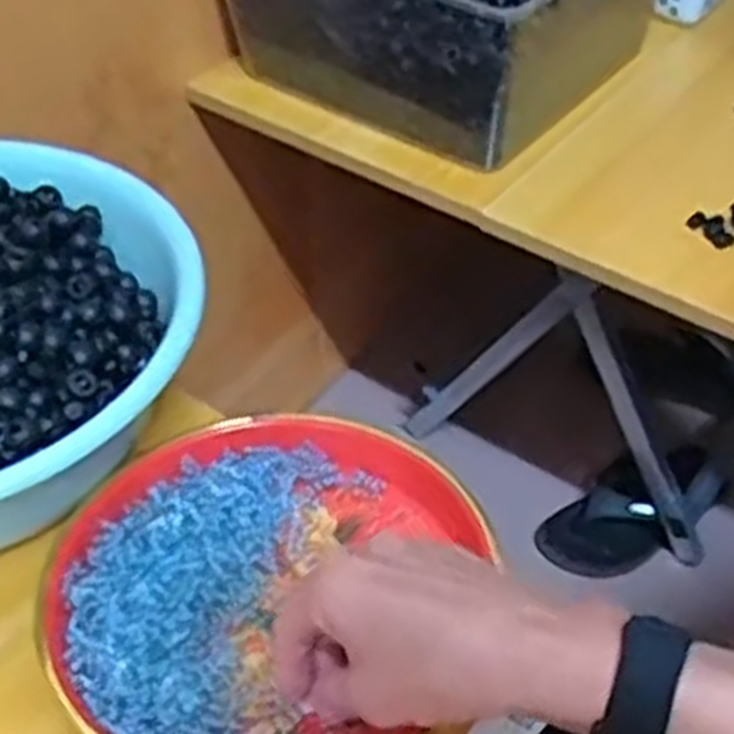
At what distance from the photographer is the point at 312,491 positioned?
0.615m

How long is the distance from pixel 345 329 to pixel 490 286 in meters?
0.237

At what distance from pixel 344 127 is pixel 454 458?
0.509 meters

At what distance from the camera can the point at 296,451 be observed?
62.2 centimetres

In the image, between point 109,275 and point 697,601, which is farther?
point 697,601

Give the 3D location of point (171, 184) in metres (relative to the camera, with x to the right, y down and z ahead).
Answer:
(-0.161, -0.151, 0.949)

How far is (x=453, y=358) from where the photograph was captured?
46.53 inches

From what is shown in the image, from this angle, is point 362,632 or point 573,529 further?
point 573,529

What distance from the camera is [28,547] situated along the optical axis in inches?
23.69

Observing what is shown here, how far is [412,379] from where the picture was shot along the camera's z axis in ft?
4.097

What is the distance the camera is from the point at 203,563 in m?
0.556

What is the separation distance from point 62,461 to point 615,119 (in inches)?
21.15

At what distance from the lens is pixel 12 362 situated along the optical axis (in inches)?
22.98

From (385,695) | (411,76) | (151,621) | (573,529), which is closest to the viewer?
(385,695)

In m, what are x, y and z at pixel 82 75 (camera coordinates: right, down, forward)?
(-0.201, -0.207, 0.821)

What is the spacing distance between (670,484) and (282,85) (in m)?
0.534

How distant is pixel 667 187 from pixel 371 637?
1.638 ft

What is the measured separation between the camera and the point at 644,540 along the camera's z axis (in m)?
1.156

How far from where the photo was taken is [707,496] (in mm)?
1123

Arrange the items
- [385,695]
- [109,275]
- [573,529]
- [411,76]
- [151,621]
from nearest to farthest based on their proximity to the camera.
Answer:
1. [385,695]
2. [151,621]
3. [109,275]
4. [411,76]
5. [573,529]

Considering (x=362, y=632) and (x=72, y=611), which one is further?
(x=72, y=611)

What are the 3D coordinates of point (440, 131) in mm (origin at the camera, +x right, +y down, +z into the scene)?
(55, -176, 846)

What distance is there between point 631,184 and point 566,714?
1.670 ft
